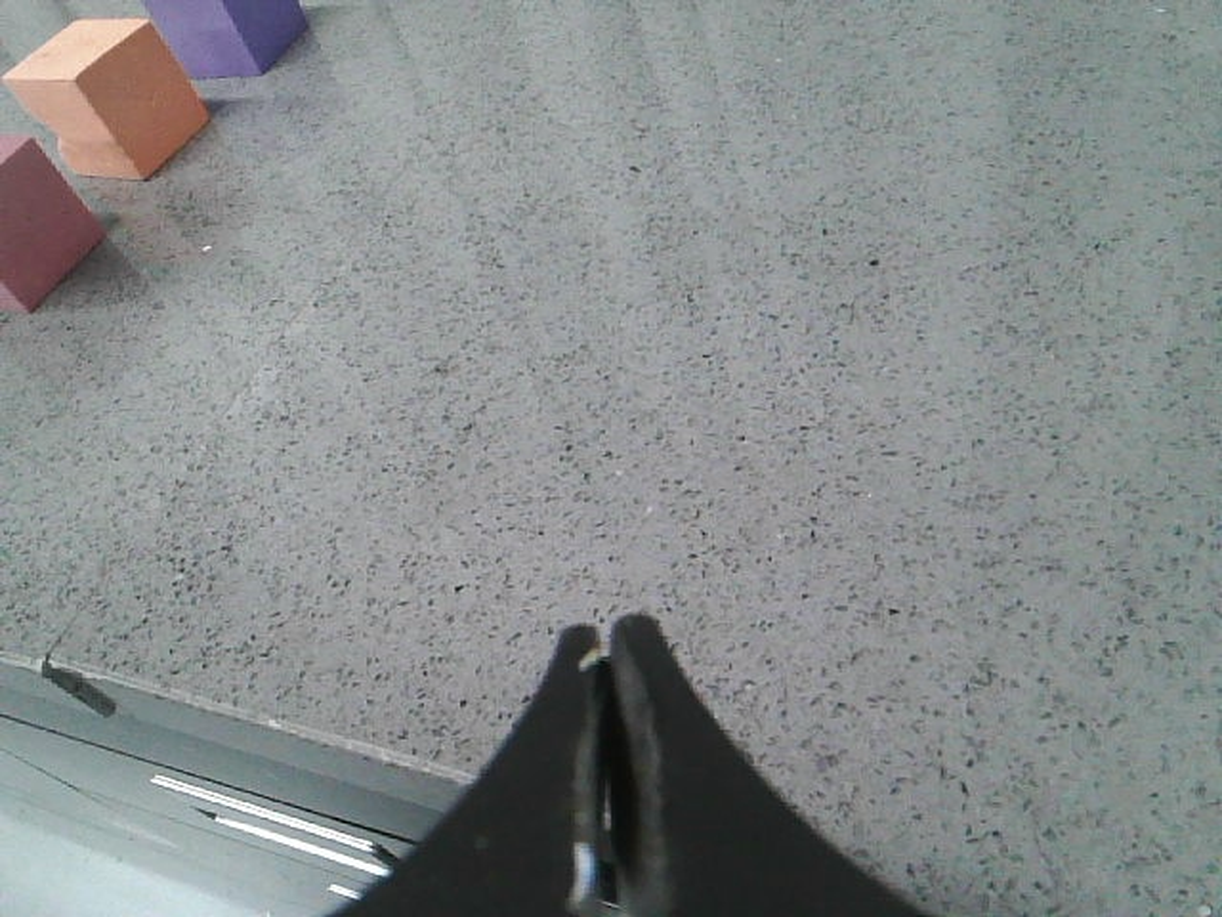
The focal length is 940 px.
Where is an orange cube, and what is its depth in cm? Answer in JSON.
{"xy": [104, 85], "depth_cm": 48.7}
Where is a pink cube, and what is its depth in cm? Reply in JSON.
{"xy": [48, 228], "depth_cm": 46.0}
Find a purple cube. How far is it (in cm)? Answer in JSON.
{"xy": [218, 37], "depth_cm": 56.6}
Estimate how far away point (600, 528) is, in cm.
30.0
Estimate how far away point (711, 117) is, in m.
0.44
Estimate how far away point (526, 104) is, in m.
0.48
